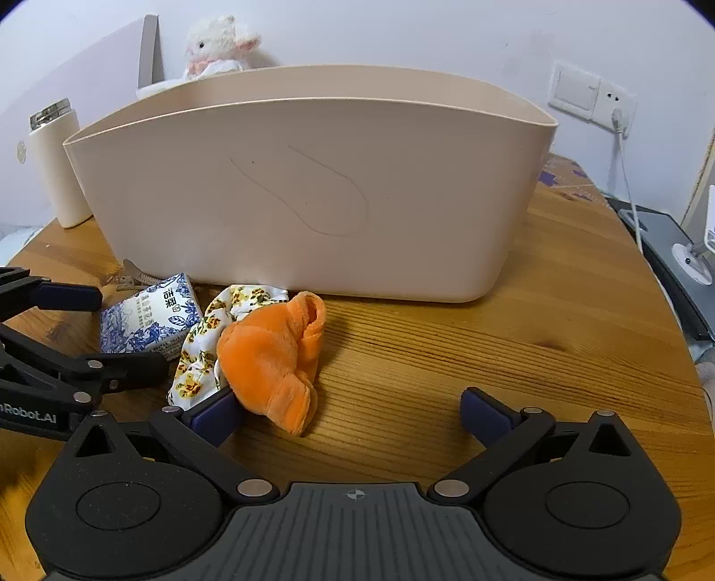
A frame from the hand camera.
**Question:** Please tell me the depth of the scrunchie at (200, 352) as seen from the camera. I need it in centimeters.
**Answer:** around 14.1 cm

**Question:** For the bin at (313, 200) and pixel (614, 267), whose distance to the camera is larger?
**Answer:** pixel (614, 267)

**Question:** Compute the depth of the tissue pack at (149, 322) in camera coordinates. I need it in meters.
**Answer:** around 0.156 m

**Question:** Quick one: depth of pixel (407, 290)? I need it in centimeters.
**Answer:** around 18.2 cm

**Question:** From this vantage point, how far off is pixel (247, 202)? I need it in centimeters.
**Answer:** around 14.5 cm

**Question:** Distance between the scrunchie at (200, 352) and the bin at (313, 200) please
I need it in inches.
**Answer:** around 3.4 in

